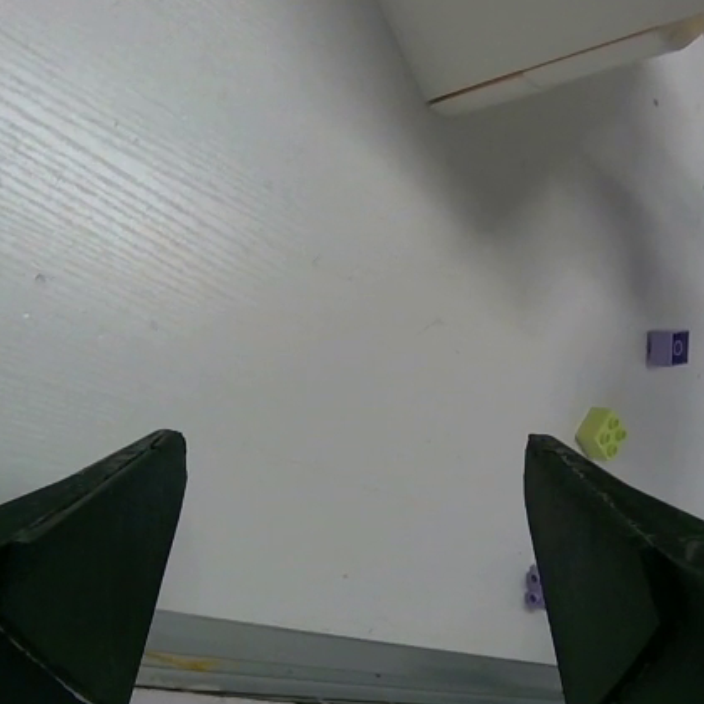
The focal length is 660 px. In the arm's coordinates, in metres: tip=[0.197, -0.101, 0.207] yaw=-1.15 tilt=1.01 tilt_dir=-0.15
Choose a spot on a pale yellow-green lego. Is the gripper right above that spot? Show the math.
Pale yellow-green lego: pixel (600, 434)
Where the gripper would land: (85, 379)
Offset right in the picture ≈ 0.387 m
Offset up in the picture ≈ -0.068 m
Picture right, in the arm's axes = (cos(yaw), sin(yaw)) = (cos(-1.15), sin(-1.15)) = (0.408, -0.913)
Picture up, in the arm's axes = (-sin(yaw), cos(yaw)) = (0.913, 0.408)
Move = offset right * picture right + offset up * picture up = 0.387 * (0.408, -0.913) + (-0.068) * (0.913, 0.408) = (0.096, -0.381) m
Target = tip + move = (0.197, -0.101) + (0.096, -0.381) = (0.293, -0.482) m
Distance to move = sqrt(0.096^2 + (-0.381)^2) = 0.393 m
Lined up (within 0.02 m)? 0.393 >= 0.02, so no
